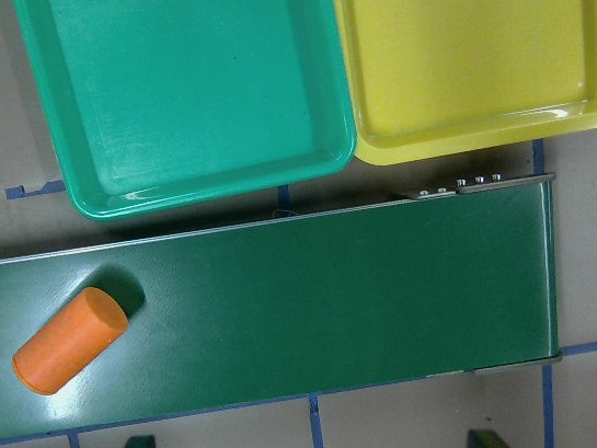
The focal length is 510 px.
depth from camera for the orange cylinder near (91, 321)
383 millimeters
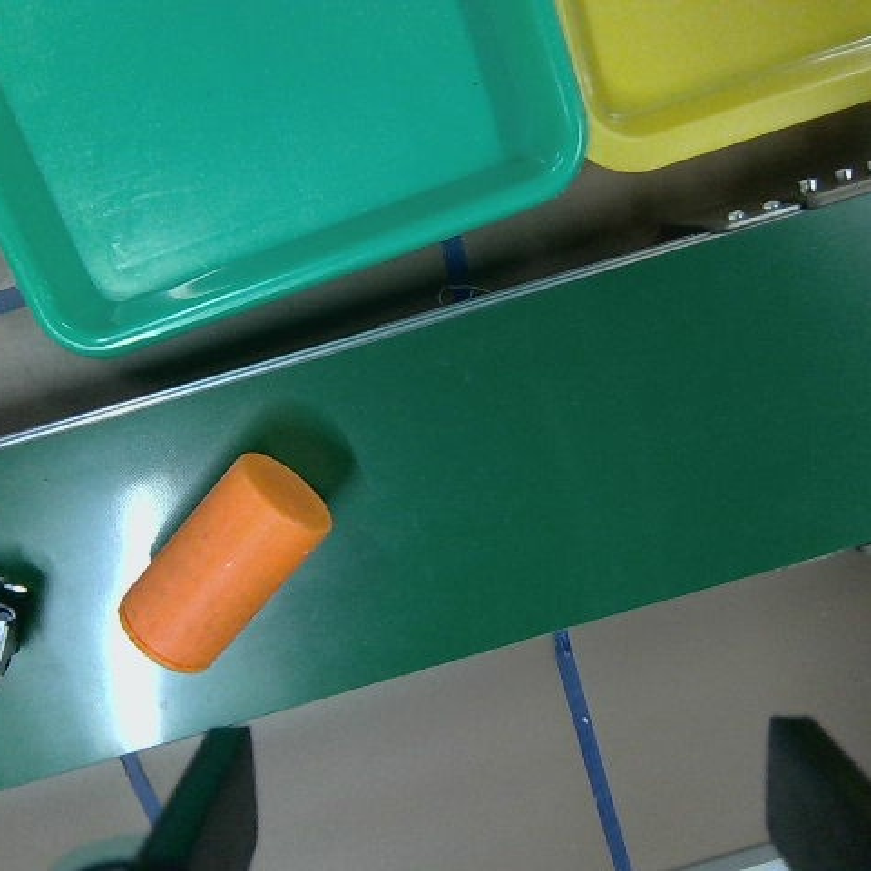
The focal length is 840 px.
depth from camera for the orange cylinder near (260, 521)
320 millimeters
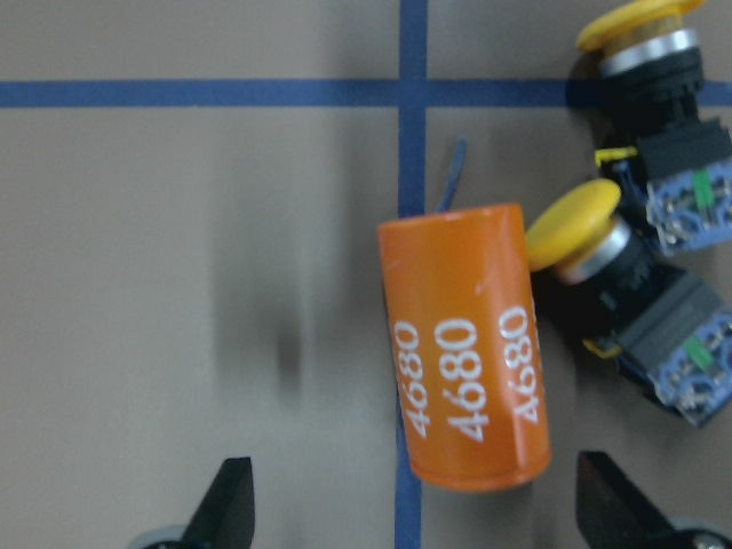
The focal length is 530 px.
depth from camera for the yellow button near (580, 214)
162 millimeters
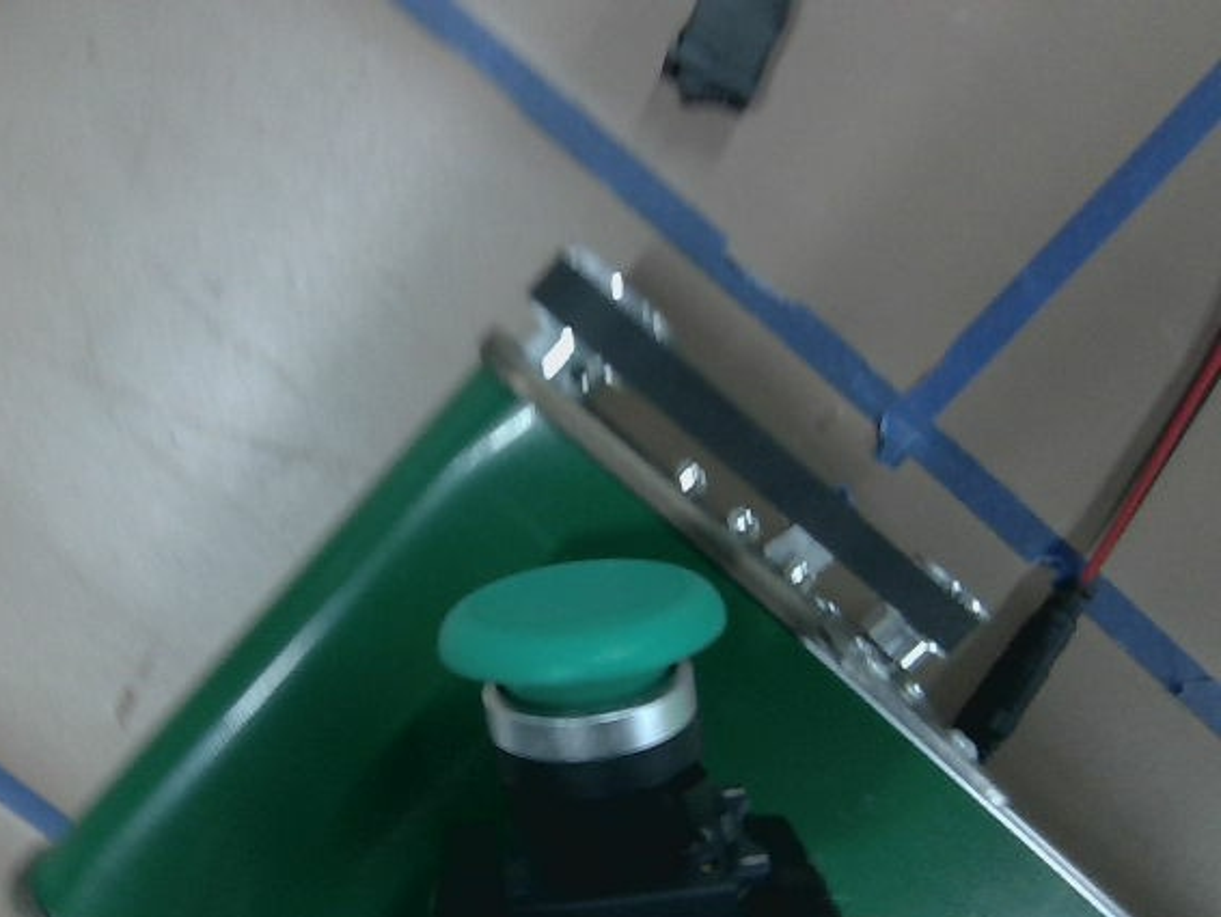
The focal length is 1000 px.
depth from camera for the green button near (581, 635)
143 millimeters
